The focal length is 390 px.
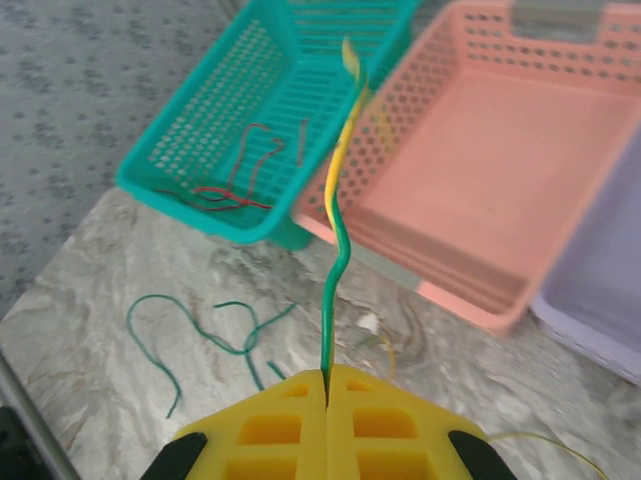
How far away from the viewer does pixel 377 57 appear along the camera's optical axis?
376 mm

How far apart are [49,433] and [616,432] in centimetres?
56.2

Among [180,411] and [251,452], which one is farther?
[180,411]

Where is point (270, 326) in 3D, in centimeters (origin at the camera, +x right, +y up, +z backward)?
(-5.3, -8.9, -40.6)

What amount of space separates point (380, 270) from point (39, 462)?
45.1 cm

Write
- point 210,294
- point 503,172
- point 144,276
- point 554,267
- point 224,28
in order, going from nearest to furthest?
1. point 554,267
2. point 503,172
3. point 210,294
4. point 144,276
5. point 224,28

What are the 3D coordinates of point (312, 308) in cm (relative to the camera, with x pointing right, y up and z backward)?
(-0.9, -6.9, -39.7)

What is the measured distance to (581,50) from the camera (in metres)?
0.36

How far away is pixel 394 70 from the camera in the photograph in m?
0.39

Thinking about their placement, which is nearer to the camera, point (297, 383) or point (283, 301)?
point (297, 383)

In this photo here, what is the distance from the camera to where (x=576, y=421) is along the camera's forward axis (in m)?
0.27

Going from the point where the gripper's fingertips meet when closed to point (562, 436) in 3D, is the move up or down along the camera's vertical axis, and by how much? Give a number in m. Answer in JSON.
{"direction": "down", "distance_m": 0.103}

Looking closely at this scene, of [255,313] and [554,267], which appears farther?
[255,313]

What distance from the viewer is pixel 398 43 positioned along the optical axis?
15.93 inches

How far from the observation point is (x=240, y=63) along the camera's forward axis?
1.766 ft

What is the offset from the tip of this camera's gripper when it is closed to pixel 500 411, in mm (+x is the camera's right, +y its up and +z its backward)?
(134, -94, -200)

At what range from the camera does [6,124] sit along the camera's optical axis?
1.881 feet

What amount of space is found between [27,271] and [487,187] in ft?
2.39

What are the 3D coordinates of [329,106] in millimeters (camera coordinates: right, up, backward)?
(10, 180, -525)

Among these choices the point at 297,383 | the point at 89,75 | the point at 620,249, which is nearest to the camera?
the point at 297,383

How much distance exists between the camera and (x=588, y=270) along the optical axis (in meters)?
0.31

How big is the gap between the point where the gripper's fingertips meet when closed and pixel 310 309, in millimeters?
307

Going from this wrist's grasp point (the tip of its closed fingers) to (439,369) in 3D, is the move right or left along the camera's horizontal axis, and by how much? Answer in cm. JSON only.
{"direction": "right", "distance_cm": 9.7}

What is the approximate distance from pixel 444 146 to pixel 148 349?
16.08 inches

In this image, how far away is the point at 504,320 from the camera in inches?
9.59

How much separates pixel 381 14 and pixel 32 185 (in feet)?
1.94

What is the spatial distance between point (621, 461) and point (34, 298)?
72.0cm
